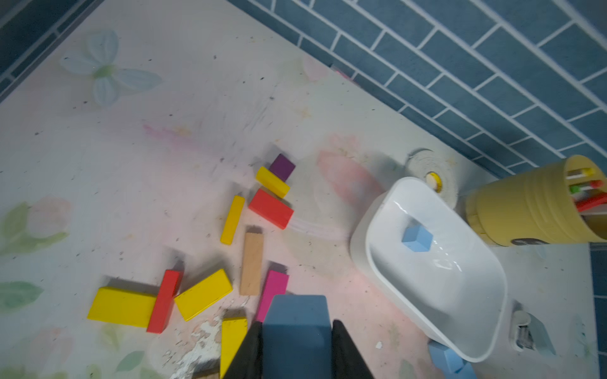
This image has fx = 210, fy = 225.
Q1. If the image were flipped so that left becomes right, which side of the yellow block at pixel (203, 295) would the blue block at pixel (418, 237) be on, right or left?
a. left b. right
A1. a.

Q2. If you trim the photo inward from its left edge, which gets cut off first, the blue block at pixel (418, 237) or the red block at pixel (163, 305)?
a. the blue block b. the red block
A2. b.

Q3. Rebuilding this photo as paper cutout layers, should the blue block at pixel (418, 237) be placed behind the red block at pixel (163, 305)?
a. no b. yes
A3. b.

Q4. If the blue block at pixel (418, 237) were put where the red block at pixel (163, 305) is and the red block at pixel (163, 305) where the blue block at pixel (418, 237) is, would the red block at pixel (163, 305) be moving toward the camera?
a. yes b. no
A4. b.

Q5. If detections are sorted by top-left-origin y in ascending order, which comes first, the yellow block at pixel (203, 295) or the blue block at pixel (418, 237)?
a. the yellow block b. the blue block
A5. b.

